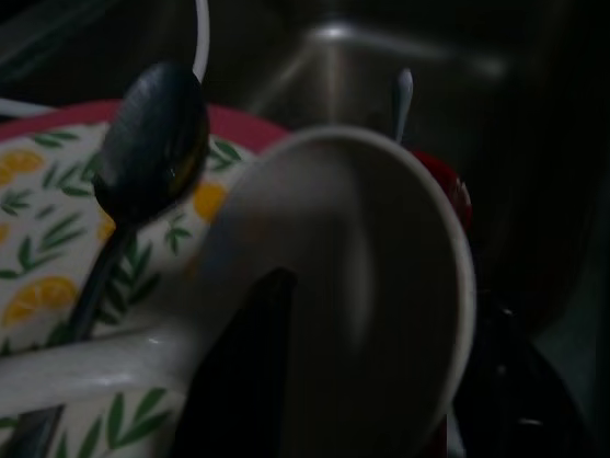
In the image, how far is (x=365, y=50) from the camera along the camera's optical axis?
1.908 feet

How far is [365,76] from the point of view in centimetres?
57.1

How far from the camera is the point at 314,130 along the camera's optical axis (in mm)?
107

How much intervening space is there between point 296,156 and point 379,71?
50.7cm

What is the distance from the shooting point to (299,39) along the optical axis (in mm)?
571

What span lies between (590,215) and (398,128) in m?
0.241

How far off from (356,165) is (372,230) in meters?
0.016

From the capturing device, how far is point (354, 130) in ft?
0.326

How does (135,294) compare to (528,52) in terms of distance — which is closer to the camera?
(135,294)

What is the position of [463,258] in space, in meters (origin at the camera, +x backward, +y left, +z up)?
(-0.080, -0.029, -0.005)

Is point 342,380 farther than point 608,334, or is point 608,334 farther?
point 608,334

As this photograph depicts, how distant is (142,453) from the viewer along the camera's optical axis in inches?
4.48

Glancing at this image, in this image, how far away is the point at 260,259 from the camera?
127 mm

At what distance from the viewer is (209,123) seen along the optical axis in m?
0.177

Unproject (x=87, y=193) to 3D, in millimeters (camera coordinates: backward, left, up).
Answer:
(-172, 82, 14)

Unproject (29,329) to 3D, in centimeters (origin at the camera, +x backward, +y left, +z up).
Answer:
(-14.4, 8.6, -3.1)

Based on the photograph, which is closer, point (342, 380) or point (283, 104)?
point (342, 380)

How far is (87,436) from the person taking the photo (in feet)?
0.384

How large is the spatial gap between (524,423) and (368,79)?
549 millimetres

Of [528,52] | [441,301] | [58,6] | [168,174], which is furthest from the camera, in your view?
[528,52]

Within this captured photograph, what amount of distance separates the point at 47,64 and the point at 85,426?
28.8cm

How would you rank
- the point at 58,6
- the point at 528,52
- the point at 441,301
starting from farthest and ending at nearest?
the point at 528,52
the point at 58,6
the point at 441,301

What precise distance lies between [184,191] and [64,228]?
0.046 m
